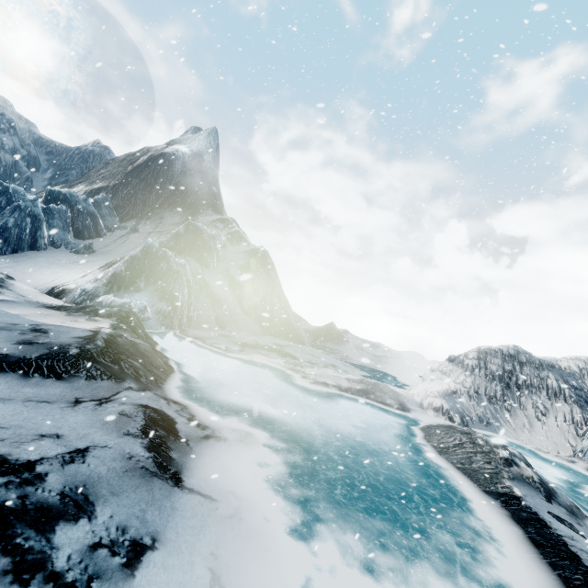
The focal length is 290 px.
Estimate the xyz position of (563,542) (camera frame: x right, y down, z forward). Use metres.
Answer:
(5.32, 4.90, 5.80)

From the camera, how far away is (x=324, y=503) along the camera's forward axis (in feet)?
18.7

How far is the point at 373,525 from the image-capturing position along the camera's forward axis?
548 centimetres

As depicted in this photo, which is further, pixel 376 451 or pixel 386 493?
pixel 376 451

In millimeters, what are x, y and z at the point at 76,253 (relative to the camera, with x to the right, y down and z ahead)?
(-20105, -3783, 27203)

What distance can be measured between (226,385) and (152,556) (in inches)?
344

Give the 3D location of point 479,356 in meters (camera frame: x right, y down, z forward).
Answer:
(12.18, 4.14, 19.34)

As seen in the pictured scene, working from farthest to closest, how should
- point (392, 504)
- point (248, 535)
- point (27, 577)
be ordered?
point (392, 504)
point (248, 535)
point (27, 577)

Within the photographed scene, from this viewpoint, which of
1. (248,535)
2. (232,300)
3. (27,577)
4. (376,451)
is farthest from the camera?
(232,300)

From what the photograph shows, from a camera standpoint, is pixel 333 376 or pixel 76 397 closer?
pixel 76 397

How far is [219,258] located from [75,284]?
15.2m

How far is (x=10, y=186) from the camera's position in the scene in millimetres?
25422

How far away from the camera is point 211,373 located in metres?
13.2

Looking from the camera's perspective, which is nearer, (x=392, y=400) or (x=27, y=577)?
(x=27, y=577)

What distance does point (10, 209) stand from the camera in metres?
24.2

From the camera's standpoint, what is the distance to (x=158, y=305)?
2089 cm

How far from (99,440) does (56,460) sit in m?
0.80

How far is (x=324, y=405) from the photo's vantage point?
1264cm

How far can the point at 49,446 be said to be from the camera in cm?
426

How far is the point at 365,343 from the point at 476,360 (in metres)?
50.1

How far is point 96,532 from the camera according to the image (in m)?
3.31

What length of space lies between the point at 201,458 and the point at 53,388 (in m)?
3.93

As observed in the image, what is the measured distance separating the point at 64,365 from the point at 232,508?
5.84 m
